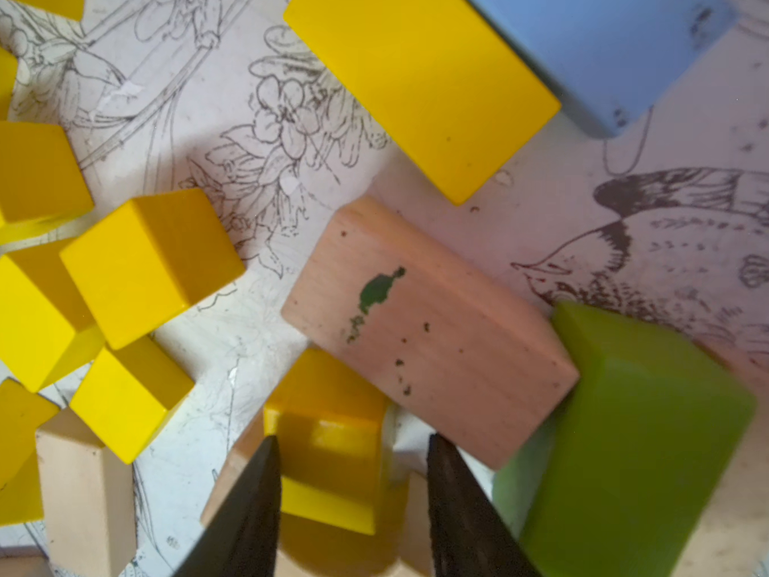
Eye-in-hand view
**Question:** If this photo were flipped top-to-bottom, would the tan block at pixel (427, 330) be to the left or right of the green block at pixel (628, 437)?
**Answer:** left

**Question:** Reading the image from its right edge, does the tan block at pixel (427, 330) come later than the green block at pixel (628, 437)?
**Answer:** yes

